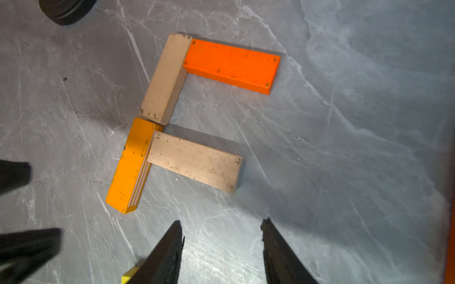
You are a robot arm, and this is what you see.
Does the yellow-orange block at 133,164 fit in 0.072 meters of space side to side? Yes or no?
Yes.
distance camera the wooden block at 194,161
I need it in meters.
Roughly 0.141 meters from the viewpoint.
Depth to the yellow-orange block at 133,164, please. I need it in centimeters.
It's 15.8 centimeters away.
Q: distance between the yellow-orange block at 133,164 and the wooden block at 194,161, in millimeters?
I get 66 millimeters.
